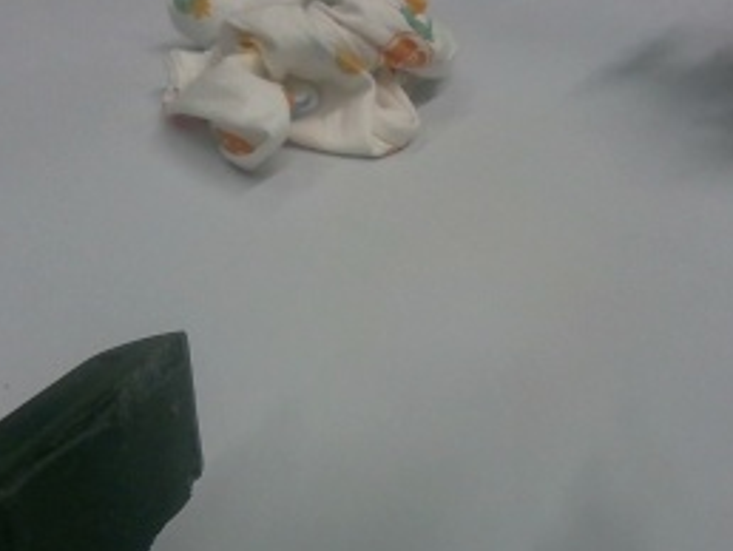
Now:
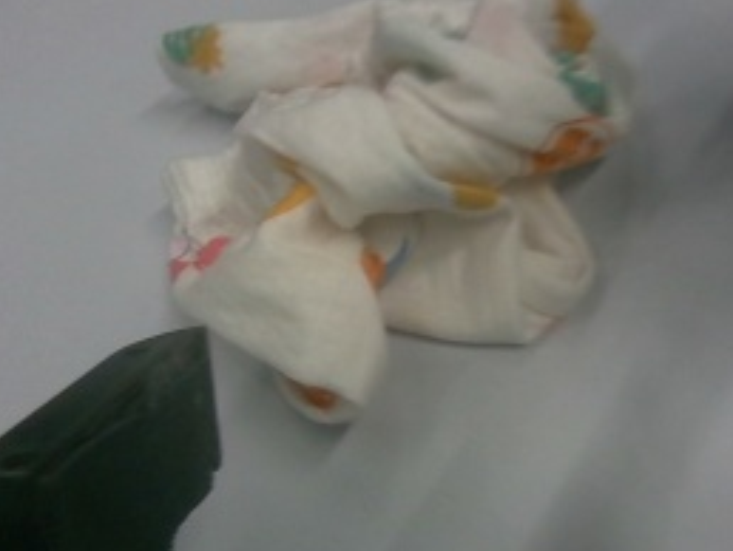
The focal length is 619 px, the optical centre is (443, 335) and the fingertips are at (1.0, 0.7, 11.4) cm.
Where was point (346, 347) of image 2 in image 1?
[266, 113]
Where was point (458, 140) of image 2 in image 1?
[341, 32]
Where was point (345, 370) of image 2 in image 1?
[263, 122]
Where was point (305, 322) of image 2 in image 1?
[245, 100]
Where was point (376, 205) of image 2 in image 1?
[293, 59]
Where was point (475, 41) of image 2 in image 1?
out of view
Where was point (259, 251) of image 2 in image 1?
[223, 68]
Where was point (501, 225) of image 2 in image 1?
[364, 92]
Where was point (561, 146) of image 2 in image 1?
[399, 47]
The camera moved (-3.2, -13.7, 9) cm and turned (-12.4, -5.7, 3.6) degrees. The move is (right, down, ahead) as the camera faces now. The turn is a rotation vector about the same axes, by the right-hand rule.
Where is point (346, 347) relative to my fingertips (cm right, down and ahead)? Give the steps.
In image 1: (266, 113)
Lens distortion: small
With the camera's turn undone = (266, 113) rotated by (12.4, 5.7, -3.6) degrees = (297, -34)
Shift in y = -34 - 347 = -381 px
Pixels from centre = -34 - 335 = -369 px
Depth = (focal length * move down - pixels from centre * move ahead) / shift = (619 * (-13.7) - (-369) * 9) / (-381) = (-8480.3 - (-3321)) / (-381) = -5159.3 / (-381) = 13.5 cm
Right of the camera = (x - centre x) * depth / focal length = (346 - 443) * 13.5 / 619 = -2.1 cm
Down from the camera = (y - centre y) * depth / focal length = (347 - 335) * 13.5 / 619 = 0.3 cm
Offset = (right, down, depth) - fingertips = (-2.1, 0.3, 13.5) - (1.0, 0.7, 11.4) = (-3.1, -0.4, 2.1) cm
Is that point where the fingertips would close? no
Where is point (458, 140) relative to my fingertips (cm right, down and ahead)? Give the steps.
In image 1: (341, 32)
Lens distortion: small
With the camera's turn undone = (341, 32) rotated by (12.4, 5.7, -3.6) degrees = (368, -144)
Shift in y = -144 - 140 = -284 px
Pixels from centre = -144 - 335 = -479 px
Depth = (focal length * move down - pixels from centre * move ahead) / shift = (619 * (-13.7) - (-479) * 9) / (-284) = (-8480.3 - (-4311)) / (-284) = -4169.3 / (-284) = 14.7 cm
Right of the camera = (x - centre x) * depth / focal length = (458 - 443) * 14.7 / 619 = 0.4 cm
Down from the camera = (y - centre y) * depth / focal length = (140 - 335) * 14.7 / 619 = -4.6 cm
Offset = (right, down, depth) - fingertips = (0.4, -4.6, 14.7) - (1.0, 0.7, 11.4) = (-0.6, -5.3, 3.3) cm
Is that point where the fingertips would close? no
